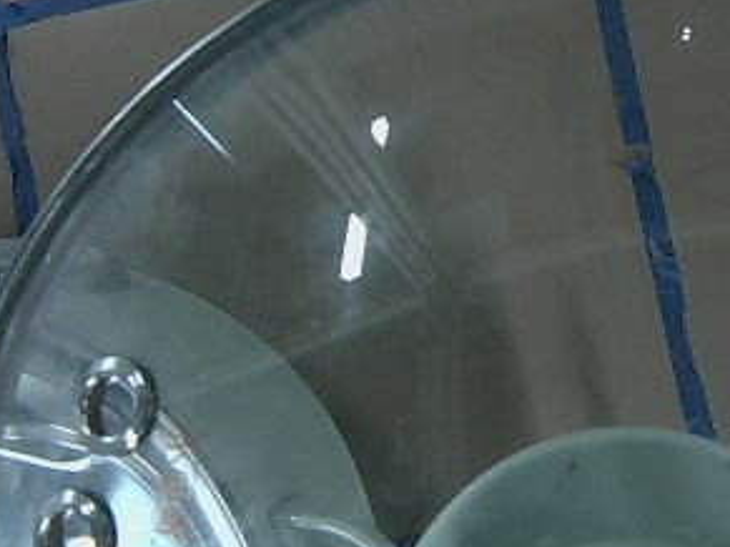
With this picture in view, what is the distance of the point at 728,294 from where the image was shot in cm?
42.4

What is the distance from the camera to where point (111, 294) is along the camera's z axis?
226mm

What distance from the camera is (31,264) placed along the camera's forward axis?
21.3 centimetres

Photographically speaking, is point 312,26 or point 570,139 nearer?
point 312,26

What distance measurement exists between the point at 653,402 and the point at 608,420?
19 mm

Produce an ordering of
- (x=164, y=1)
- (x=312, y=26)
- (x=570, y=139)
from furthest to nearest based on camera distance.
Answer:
(x=164, y=1), (x=570, y=139), (x=312, y=26)

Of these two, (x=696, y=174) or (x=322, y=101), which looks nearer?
(x=322, y=101)

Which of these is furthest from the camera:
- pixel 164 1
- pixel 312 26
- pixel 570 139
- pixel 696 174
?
pixel 164 1

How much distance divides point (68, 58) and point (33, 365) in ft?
0.94

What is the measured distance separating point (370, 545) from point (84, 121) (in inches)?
9.77

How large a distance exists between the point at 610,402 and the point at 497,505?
0.28 meters

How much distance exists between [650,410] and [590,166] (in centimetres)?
9.8

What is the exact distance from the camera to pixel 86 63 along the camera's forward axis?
1.575 feet

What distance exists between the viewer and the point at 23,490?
0.739 ft

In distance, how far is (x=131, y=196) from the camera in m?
0.22

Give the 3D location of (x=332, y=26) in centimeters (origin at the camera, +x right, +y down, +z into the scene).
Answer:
(-0.6, -4.5, 21.4)

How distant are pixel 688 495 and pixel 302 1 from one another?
4.32 inches

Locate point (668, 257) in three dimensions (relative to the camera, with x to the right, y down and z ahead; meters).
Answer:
(0.114, -0.006, 0.428)

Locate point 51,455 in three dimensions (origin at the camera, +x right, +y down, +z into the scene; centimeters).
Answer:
(-5.7, 3.3, 22.7)

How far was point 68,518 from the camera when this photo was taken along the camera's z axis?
23.1cm

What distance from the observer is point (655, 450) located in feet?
0.53

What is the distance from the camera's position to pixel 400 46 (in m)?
0.22
